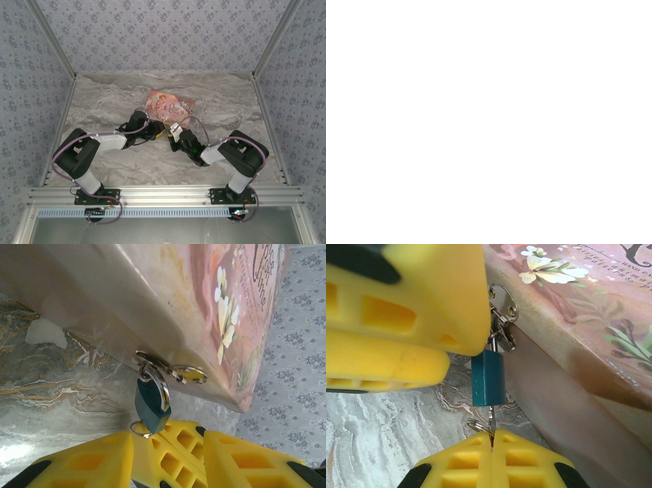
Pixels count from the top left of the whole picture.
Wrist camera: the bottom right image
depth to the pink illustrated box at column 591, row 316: 7 cm
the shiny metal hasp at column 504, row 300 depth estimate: 9 cm
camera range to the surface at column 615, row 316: 7 cm
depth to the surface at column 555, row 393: 9 cm
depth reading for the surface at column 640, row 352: 6 cm
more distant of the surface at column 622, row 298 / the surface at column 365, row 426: the surface at column 365, row 426
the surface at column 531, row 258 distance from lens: 10 cm
